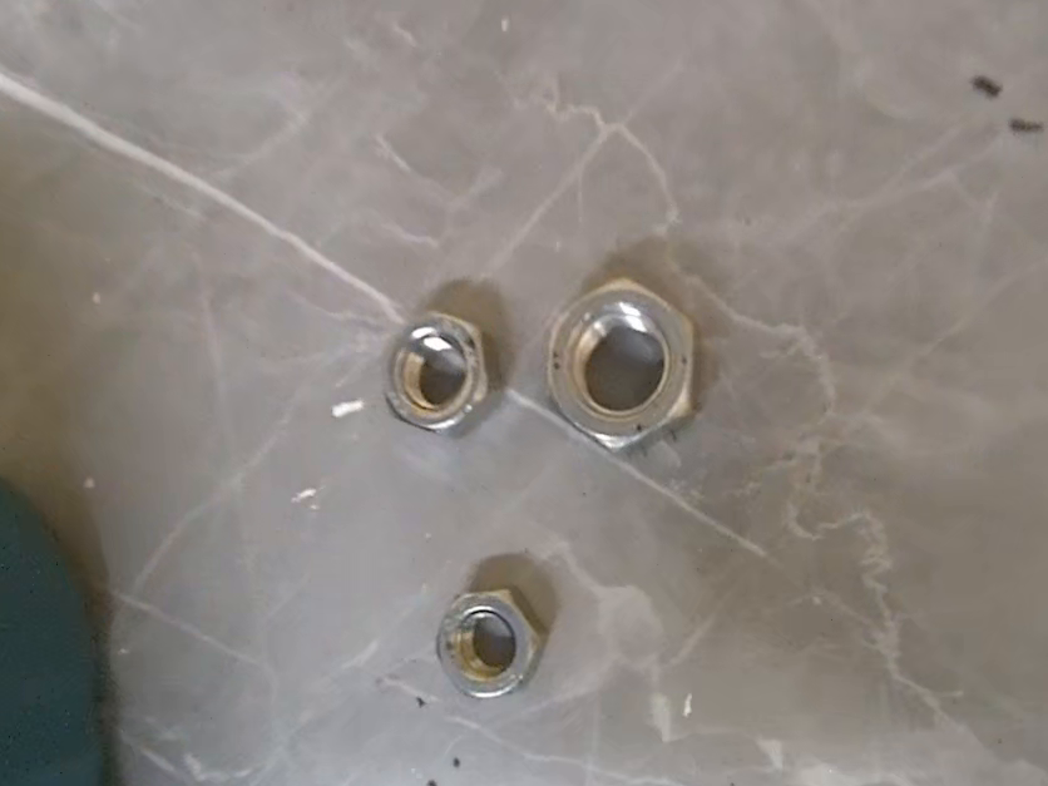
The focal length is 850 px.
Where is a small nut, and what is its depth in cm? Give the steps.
Location: (487, 641)
Endpoints: (457, 598), (517, 687)
Size in pixels = sqrt((517 - 457)**2 + (687 - 598)**2) = 107 px
True size ~ 1.8 cm
Depth = focal length * true size / size in pixels = 850 * 1.8 / 107 = 14.3 cm
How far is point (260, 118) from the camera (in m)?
0.168
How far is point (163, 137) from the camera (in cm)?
17.3
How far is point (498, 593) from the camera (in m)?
0.147
